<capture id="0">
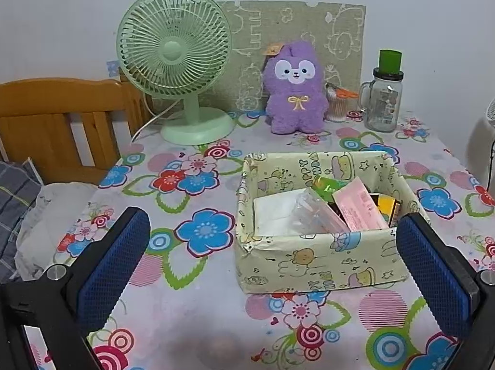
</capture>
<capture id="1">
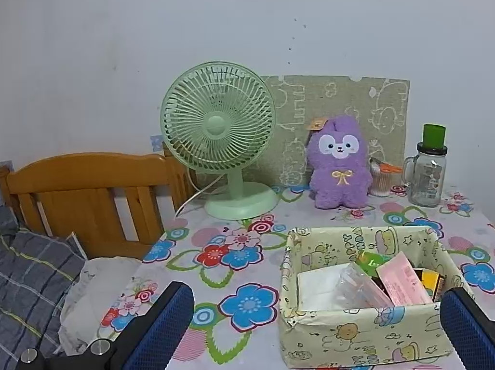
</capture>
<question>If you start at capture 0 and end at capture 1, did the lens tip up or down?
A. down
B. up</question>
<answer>B</answer>
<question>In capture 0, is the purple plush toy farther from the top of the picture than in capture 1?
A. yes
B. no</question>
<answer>B</answer>
